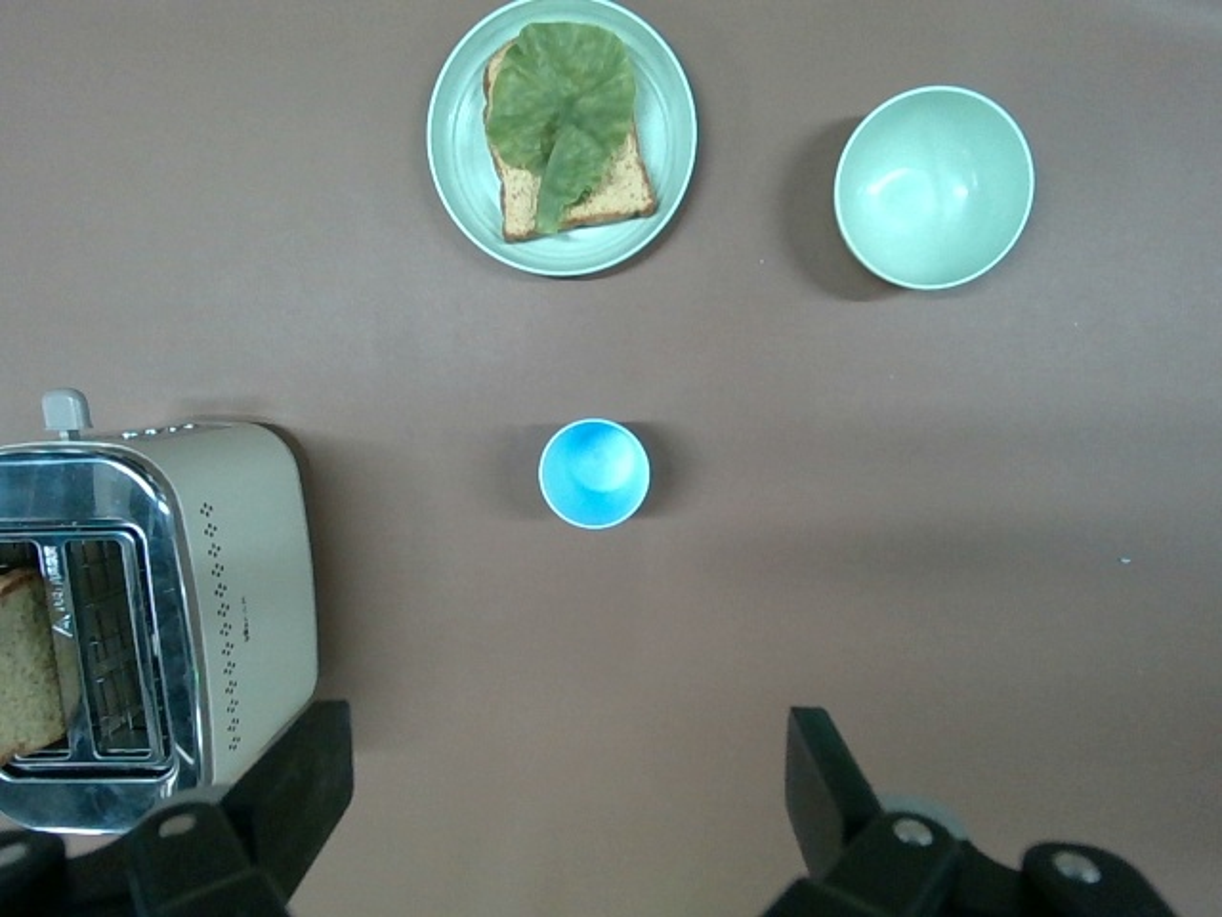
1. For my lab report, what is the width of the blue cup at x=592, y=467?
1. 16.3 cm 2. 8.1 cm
2
